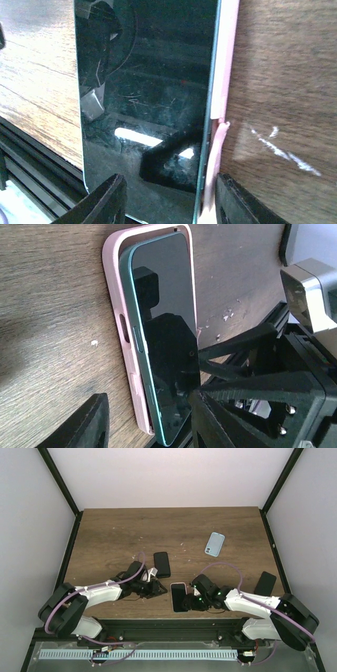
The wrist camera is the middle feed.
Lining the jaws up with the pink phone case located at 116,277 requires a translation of 18 millimeters to the left and 41 millimeters up.
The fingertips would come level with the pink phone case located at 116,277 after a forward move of 49 millimeters.
